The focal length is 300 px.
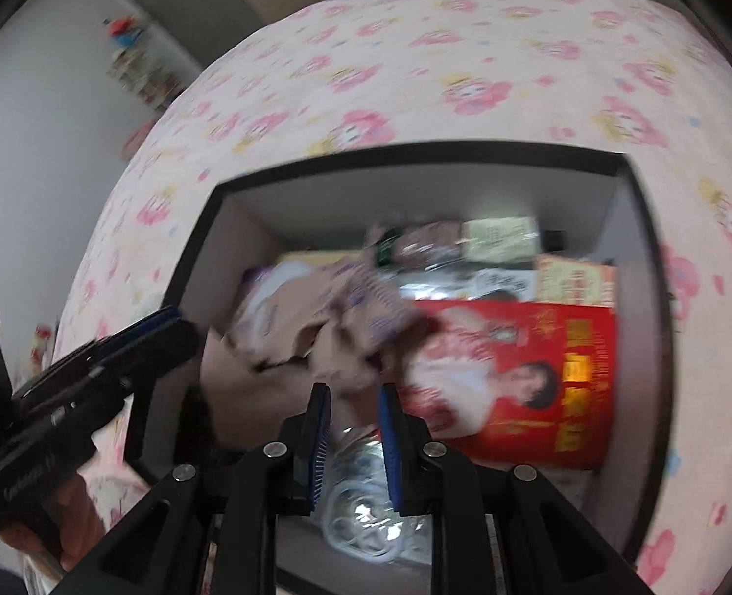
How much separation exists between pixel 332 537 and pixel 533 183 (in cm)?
23.6

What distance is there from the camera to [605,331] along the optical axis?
0.130 m

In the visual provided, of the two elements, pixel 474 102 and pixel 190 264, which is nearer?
pixel 190 264

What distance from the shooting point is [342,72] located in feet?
1.299

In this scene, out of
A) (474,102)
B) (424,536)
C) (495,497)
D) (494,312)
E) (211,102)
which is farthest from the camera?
(211,102)

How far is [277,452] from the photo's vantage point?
0.073m

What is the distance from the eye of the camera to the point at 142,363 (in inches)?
3.60

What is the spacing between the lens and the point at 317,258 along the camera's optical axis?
0.828 ft

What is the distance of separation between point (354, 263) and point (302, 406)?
0.299ft

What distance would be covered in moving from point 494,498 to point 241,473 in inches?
2.65

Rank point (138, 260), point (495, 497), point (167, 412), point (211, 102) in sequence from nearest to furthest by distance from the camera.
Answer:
point (495, 497)
point (167, 412)
point (138, 260)
point (211, 102)

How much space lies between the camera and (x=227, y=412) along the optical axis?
17.4 centimetres

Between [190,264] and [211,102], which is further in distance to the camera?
[211,102]

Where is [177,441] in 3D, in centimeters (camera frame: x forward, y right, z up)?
(18.9, -15.2, -11.5)

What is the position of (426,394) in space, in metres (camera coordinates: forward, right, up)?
(0.160, 0.034, -0.054)

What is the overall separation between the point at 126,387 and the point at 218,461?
128 mm

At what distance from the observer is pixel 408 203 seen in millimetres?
198

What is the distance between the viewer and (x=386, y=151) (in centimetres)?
16.3

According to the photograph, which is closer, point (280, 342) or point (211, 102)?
point (280, 342)

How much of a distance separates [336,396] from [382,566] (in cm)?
10.6

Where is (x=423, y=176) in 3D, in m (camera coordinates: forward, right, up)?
(0.171, 0.035, 0.074)

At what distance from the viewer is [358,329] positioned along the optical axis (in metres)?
0.164

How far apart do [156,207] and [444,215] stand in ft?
1.599
